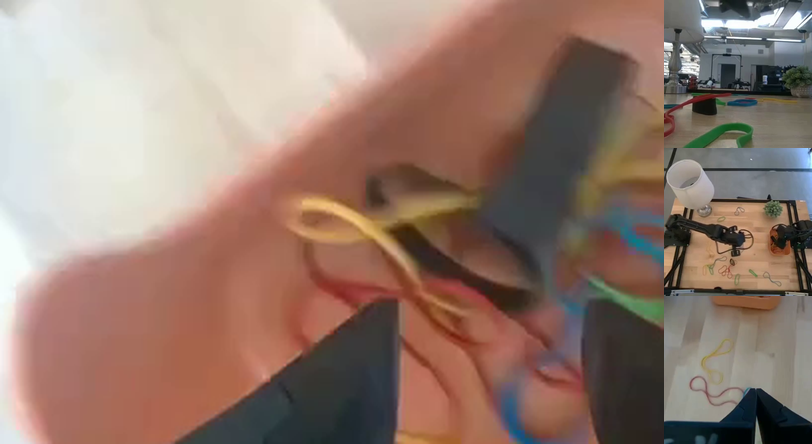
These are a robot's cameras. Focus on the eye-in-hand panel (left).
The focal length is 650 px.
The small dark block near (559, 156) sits 7.2 cm from the gripper's fingertips.
